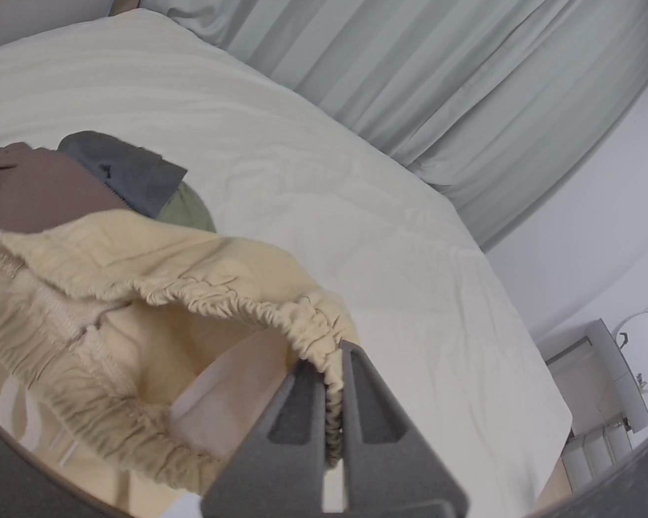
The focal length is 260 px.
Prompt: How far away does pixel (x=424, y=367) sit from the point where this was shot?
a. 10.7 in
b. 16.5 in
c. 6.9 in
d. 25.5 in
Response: b.

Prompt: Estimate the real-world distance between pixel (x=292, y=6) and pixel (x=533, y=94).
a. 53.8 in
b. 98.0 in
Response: a.

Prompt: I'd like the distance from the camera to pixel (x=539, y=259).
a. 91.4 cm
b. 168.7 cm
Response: b.

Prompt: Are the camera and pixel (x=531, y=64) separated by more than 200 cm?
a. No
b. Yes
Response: a.

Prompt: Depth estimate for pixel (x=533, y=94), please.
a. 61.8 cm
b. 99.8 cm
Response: b.

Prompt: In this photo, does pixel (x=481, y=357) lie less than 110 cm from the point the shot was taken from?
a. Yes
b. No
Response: a.

